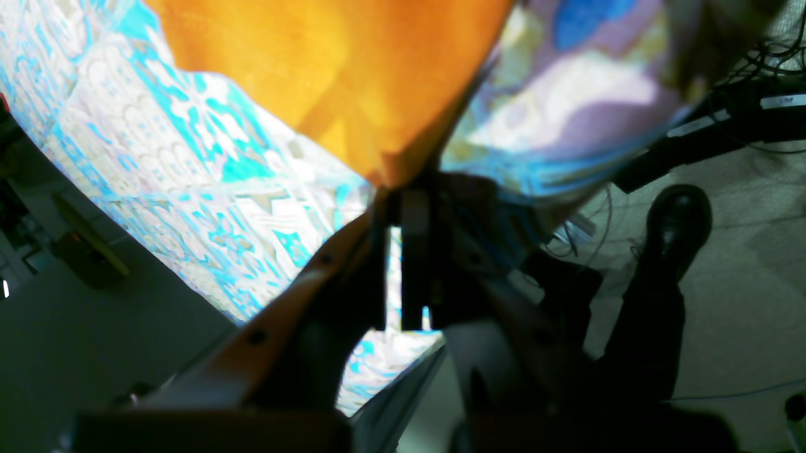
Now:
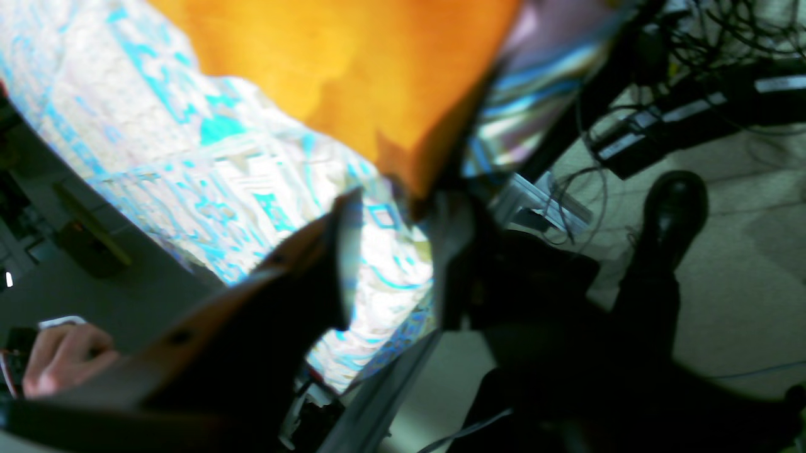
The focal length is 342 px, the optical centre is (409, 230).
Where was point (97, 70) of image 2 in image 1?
[115, 103]
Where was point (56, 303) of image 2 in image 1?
[53, 313]
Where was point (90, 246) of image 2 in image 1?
[89, 256]
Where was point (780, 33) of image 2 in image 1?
[787, 51]
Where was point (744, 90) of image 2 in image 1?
[749, 107]
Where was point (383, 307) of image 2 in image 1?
[403, 347]
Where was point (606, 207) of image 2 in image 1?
[610, 220]
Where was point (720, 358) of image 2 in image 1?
[724, 370]
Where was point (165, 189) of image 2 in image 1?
[178, 216]
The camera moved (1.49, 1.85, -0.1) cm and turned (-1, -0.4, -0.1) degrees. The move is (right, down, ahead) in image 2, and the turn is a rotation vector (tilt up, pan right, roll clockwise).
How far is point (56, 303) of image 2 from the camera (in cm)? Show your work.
Match in image 1: (53, 313)
Lens distortion: small
Without the rotation = (53, 313) rotated by (1, 0.4, 0.1) degrees = (59, 306)
Parallax in x = 59 - 56 = 3 px, too small to triangulate
Depth by eye ≈ 194.2 cm
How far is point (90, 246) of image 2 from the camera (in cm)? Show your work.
Match in image 1: (89, 256)
Lens distortion: small
Without the rotation = (89, 256) rotated by (1, 0.4, 0.1) degrees = (94, 249)
Parallax in x = 94 - 90 = 4 px, too small to triangulate
Depth by eye ≈ 200.3 cm
